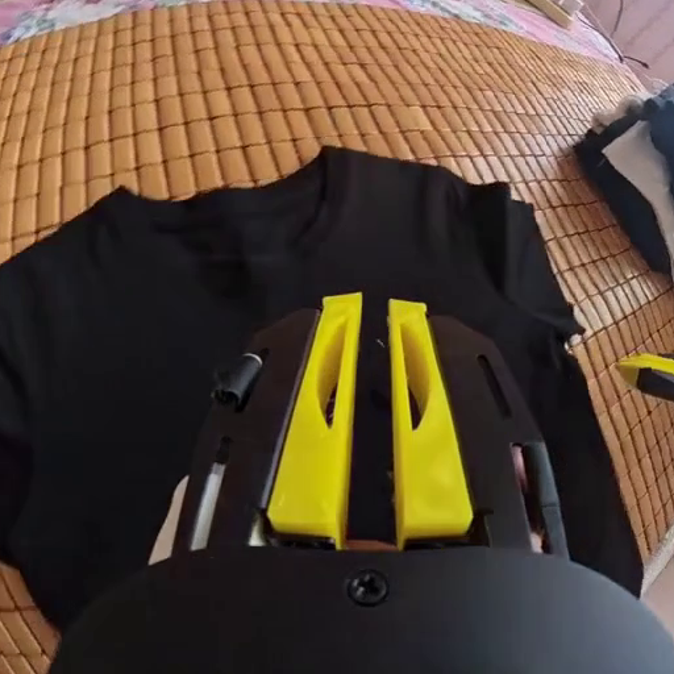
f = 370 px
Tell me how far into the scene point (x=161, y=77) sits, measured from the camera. about 290 millimeters
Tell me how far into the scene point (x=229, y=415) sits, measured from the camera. about 83 millimeters
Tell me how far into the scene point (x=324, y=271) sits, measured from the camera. about 279 millimeters
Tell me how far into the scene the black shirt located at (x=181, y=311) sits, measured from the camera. about 247 millimeters
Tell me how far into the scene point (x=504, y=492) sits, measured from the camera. about 64 millimeters
